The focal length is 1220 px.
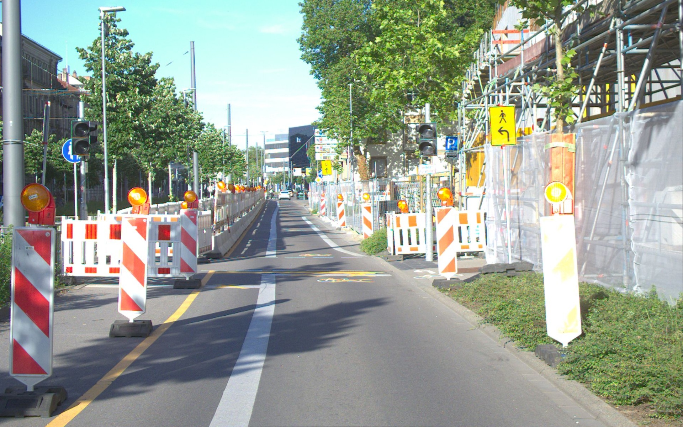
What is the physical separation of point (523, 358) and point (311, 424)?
3.87 meters

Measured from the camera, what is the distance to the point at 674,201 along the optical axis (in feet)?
40.4

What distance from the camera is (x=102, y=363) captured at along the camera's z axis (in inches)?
429

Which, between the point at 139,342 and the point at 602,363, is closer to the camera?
the point at 602,363

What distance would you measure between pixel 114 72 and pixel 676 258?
23.9 metres

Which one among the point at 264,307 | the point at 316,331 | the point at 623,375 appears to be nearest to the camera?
the point at 623,375

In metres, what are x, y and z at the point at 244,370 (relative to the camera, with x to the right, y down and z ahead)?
(-0.81, 1.37, 10.43)

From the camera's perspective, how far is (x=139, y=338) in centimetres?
1285

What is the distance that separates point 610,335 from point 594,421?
87.8 inches

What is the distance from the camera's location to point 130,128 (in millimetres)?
33575

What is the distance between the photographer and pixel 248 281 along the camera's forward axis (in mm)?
20969

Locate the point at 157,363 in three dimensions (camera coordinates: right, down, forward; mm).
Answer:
(-1641, 1379, 10966)

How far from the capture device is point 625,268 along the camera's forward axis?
14.1 metres

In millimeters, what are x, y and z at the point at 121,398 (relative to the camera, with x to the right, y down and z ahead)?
(-1621, 1403, 9091)

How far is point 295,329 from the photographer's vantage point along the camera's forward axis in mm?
13656

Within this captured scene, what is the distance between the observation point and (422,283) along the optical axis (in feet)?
67.7

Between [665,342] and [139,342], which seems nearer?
[665,342]

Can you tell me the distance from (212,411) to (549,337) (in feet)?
13.1

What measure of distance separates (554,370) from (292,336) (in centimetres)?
357

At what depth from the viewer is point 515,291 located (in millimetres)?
15903

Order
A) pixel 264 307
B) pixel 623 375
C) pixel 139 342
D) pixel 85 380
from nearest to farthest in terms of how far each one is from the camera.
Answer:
pixel 623 375 → pixel 85 380 → pixel 139 342 → pixel 264 307

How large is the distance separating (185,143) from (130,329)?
4086 cm
